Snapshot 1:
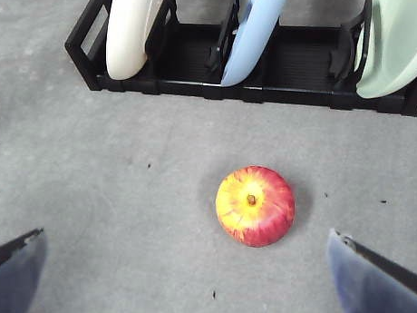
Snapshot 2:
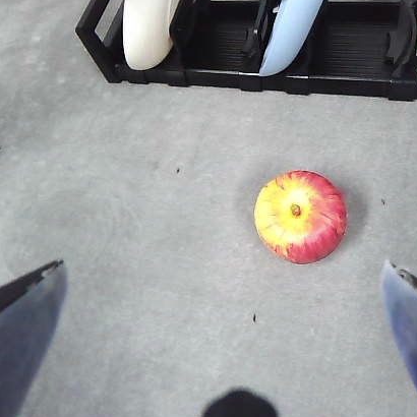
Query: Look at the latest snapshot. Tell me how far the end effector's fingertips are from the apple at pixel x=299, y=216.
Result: Approximately 21.6 centimetres
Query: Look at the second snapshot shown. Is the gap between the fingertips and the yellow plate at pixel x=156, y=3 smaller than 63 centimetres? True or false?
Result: True
